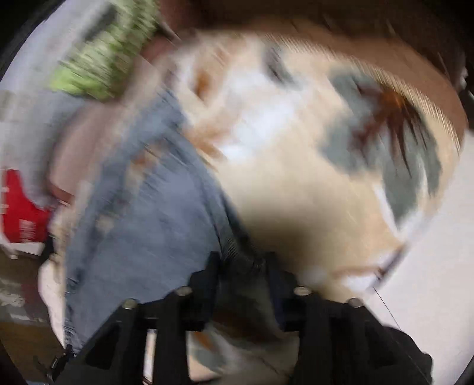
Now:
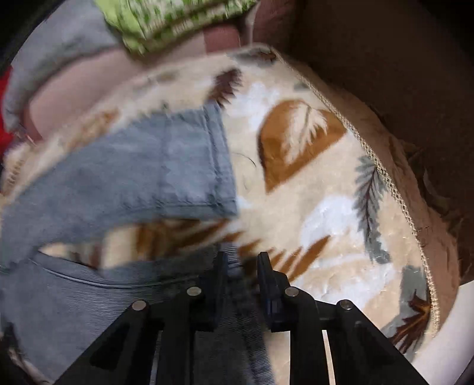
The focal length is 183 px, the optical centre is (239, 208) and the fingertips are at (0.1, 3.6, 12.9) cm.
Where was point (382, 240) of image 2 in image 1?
[289, 68]
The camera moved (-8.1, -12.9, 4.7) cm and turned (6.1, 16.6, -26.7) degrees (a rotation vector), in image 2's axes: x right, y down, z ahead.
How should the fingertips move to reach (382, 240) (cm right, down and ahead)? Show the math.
Same point in image 1: (289, 68)
Lens distortion: too large to triangulate
Depth ~ 13.9 cm
Right of the camera ~ 14.2 cm
Down from the camera ~ 3.2 cm
Offset = (right, down, depth) - fingertips = (14.2, 3.2, 13.9) - (0.1, 3.6, 12.9) = (14.1, -0.4, 1.0) cm
Would the fingertips close on that exact spot? no
